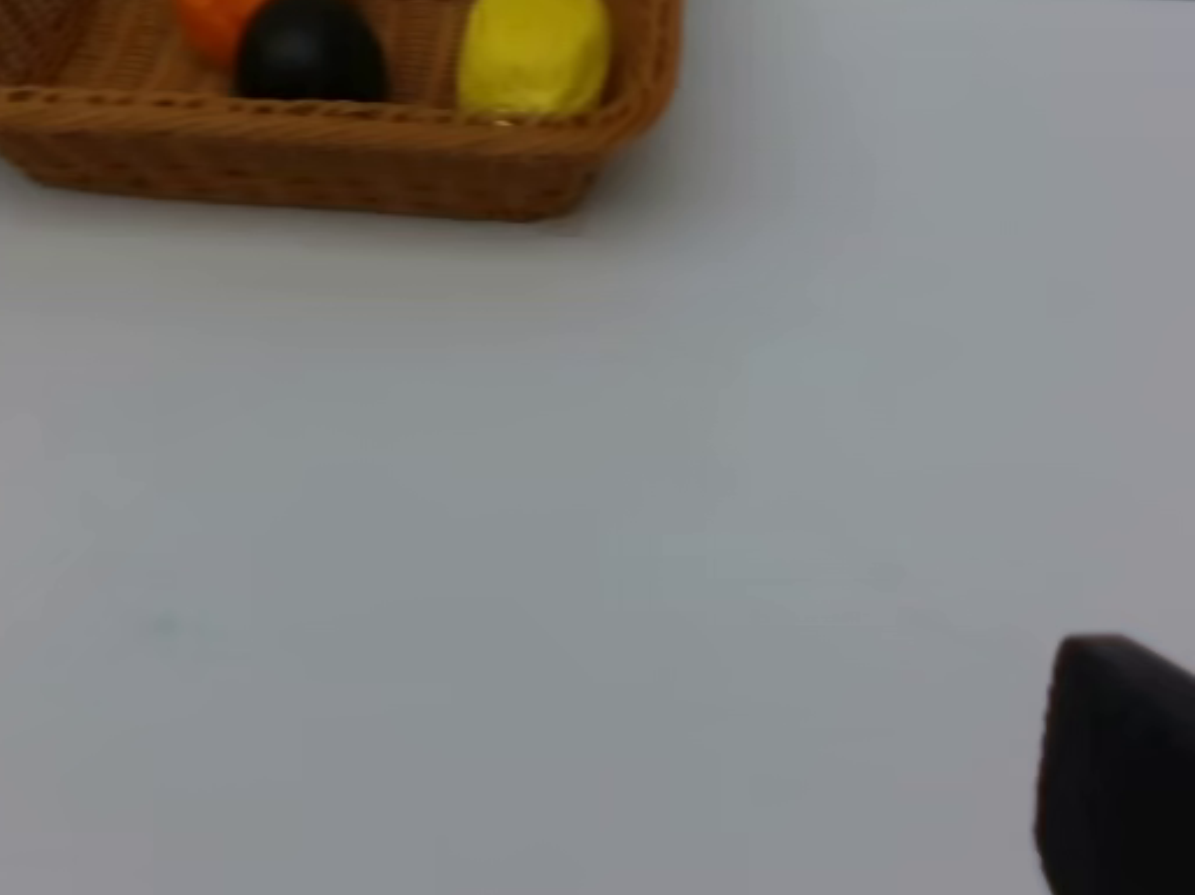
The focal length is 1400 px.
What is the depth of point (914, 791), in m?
0.387
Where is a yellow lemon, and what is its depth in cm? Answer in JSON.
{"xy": [533, 40], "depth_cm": 51.2}
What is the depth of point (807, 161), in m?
0.572
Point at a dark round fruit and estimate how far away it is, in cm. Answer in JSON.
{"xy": [315, 40], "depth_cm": 51.6}
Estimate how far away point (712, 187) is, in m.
0.563
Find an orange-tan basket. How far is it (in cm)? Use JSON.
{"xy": [289, 166], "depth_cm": 52.4}
